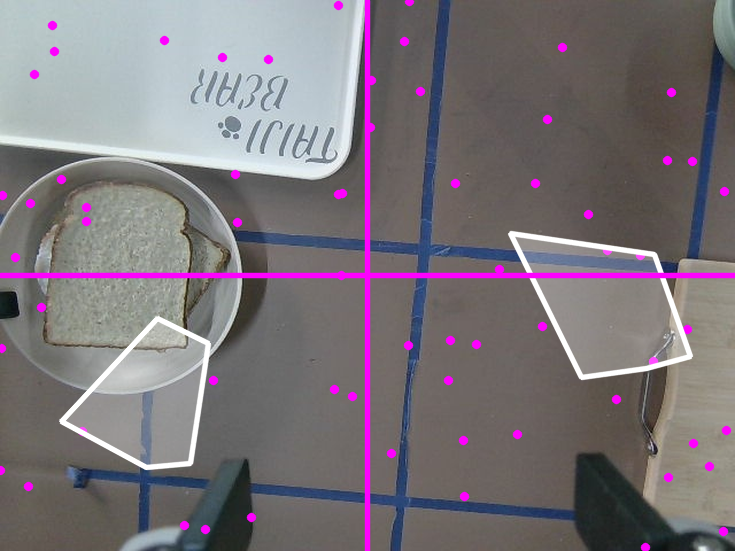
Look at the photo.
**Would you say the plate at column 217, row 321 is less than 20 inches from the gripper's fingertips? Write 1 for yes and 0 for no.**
1

